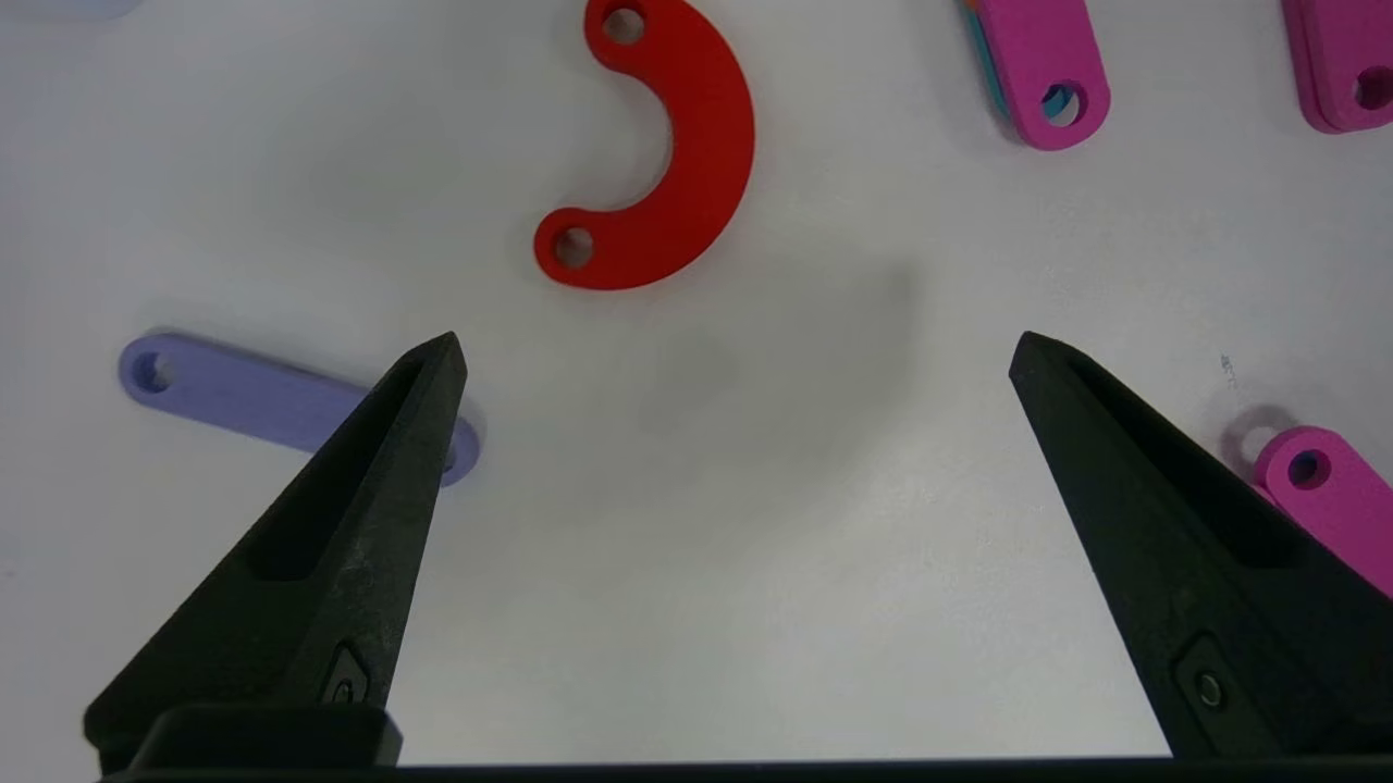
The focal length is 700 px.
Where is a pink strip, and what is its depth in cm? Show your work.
Position in the image: (1042, 45)
Endpoints: (1000, 81), (1099, 49)
Size in pixels = sqrt((1099 - 1000)**2 + (81 - 49)**2) = 104 px
Real size ~ 2.1 cm
Depth = focal length * real size / size in pixels = 700 * 2.1 / 104 = 14.1 cm
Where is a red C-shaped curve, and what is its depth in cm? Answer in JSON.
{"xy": [650, 237], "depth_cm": 16.2}
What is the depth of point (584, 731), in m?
0.187
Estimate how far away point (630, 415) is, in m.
0.173
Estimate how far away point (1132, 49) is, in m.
0.155
